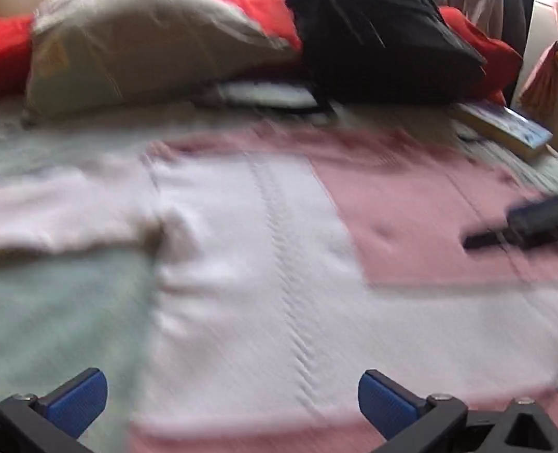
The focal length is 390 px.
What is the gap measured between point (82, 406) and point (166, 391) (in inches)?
3.27

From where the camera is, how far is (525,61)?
174.4 centimetres

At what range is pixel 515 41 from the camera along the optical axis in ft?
5.27

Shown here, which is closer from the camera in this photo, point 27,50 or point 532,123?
point 27,50

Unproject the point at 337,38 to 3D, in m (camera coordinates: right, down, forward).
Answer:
(0.100, -0.304, 0.567)

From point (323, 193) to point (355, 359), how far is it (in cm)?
18.3

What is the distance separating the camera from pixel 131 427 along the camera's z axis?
15.9cm

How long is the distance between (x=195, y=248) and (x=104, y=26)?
48.7 cm

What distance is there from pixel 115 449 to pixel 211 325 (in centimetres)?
9.3

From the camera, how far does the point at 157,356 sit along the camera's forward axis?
0.648 ft

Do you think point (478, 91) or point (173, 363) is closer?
point (173, 363)

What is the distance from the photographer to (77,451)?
0.195ft

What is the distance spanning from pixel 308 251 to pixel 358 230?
5.6cm

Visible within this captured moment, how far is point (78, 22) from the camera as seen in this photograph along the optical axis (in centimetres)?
53.1

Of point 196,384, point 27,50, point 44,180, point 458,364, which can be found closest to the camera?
point 196,384

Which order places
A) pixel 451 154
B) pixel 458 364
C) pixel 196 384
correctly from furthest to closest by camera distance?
pixel 451 154, pixel 458 364, pixel 196 384

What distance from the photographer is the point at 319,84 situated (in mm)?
646

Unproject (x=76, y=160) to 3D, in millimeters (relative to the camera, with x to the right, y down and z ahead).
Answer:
(-225, -81, 391)

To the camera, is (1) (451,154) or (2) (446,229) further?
(1) (451,154)

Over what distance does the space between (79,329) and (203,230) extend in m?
0.12

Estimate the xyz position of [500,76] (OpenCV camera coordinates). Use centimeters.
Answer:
(60.5, -42.2, 86.8)

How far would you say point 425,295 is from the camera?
0.875 ft

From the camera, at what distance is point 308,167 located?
1.327 feet
